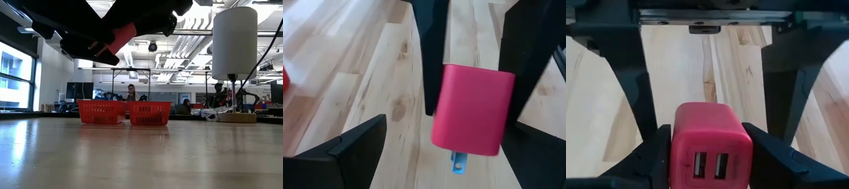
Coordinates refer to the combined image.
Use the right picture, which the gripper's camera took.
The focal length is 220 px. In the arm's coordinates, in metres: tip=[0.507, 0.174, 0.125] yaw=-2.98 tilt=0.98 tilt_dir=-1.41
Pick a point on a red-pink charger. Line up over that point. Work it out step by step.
Red-pink charger: at (710, 159)
Spot straight below the gripper: (710, 130)
Error right in the image: about -0.002 m
Error up in the image: about -0.021 m
Image right, in the arm's axes = (cos(yaw), sin(yaw)) = (cos(-2.98), sin(-2.98)) = (-0.987, -0.161)
Image up, in the arm's axes = (-sin(yaw), cos(yaw)) = (0.161, -0.987)
Move = error right * image right + error up * image up = -0.002 * (-0.987, -0.161) + (-0.021) * (0.161, -0.987) = (-0.001, 0.021) m
Goal = tip + move = (0.507, 0.174) + (-0.001, 0.021) = (0.506, 0.195) m
Distance to move = sqrt((-0.001)^2 + 0.021^2) = 0.021 m
Lined up before moving (within 0.02 m)? 0.021 >= 0.02, so no
